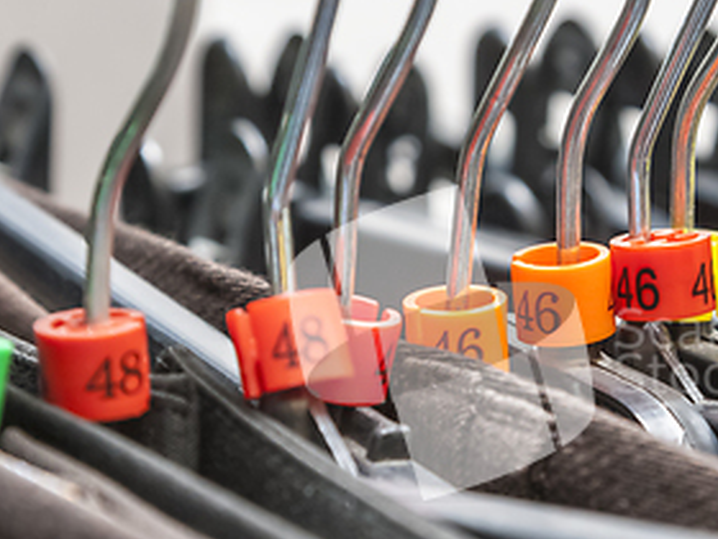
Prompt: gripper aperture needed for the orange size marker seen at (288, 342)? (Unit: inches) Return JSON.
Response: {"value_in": 1.0}

